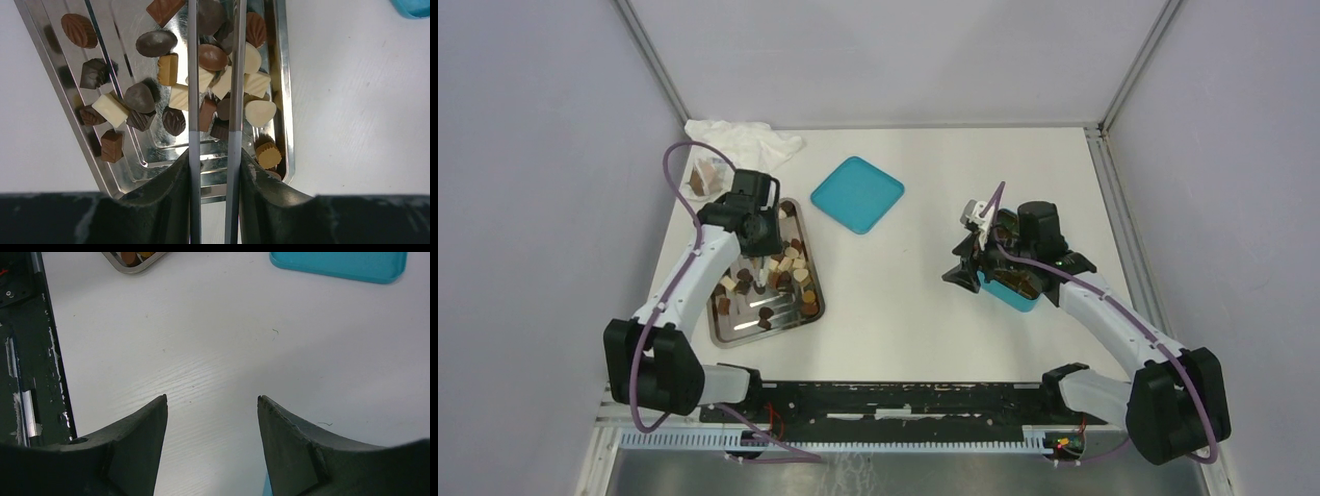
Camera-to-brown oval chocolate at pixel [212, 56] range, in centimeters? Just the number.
21.8
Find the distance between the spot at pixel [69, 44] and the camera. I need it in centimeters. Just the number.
23.4
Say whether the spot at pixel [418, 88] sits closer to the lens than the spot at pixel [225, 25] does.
No
